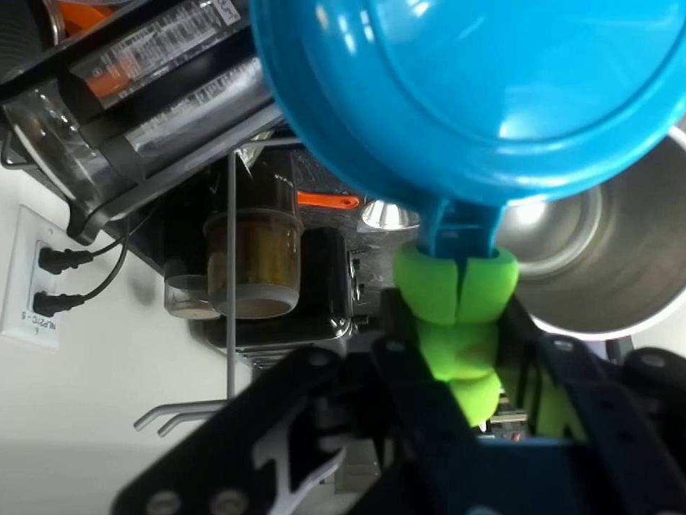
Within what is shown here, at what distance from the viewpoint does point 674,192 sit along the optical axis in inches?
8.61

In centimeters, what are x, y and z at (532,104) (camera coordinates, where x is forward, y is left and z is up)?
(11.0, -4.0, 3.2)

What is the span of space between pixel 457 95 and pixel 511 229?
0.211 m

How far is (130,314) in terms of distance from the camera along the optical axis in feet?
2.316

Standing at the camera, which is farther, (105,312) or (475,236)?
(105,312)

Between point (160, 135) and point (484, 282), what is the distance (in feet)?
0.672

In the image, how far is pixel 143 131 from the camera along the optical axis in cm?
27.1

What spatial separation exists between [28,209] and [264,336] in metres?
0.451

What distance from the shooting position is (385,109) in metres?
0.107

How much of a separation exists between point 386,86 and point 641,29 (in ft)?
0.179

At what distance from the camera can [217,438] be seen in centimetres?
9.3

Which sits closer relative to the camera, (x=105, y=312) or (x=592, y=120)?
(x=592, y=120)

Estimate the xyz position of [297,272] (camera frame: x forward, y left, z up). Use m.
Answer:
(0.634, 0.054, -0.018)

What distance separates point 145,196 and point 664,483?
0.295 meters

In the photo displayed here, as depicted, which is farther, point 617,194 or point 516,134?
point 617,194

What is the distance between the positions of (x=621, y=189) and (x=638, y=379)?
0.184 m

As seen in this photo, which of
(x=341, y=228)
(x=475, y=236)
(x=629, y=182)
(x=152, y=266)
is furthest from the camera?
(x=341, y=228)

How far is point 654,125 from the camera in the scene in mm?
115

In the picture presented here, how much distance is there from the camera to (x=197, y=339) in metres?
0.955

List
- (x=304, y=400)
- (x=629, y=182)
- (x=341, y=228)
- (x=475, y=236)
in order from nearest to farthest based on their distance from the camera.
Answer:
(x=304, y=400)
(x=475, y=236)
(x=629, y=182)
(x=341, y=228)

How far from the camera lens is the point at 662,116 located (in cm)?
11.5

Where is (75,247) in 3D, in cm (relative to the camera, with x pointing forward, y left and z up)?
(57.0, 28.6, 1.0)

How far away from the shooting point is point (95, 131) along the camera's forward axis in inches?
9.37
